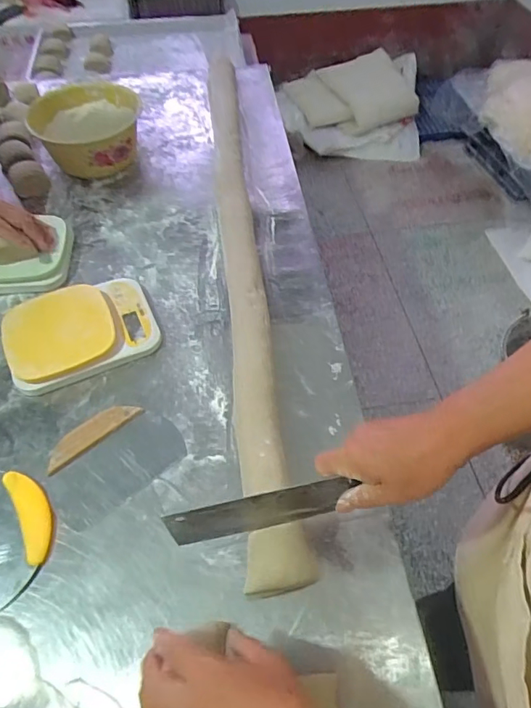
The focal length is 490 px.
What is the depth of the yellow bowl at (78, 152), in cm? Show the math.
Edges: (26, 125), (137, 125)
Real size ≈ 21.3 cm
Size in the image = 137 − 26 = 111 px
Depth = focal length × real size / size in the image = 490 × 21.3 / 111 = 94.0 cm
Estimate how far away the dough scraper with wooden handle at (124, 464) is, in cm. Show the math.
Edges: (56, 514), (177, 429)
Real size ≈ 17.8 cm
Size in the image = √((177 − 56)² + (514 − 429)²) = 148 px
Depth = focal length × real size / size in the image = 490 × 17.8 / 148 = 58.9 cm
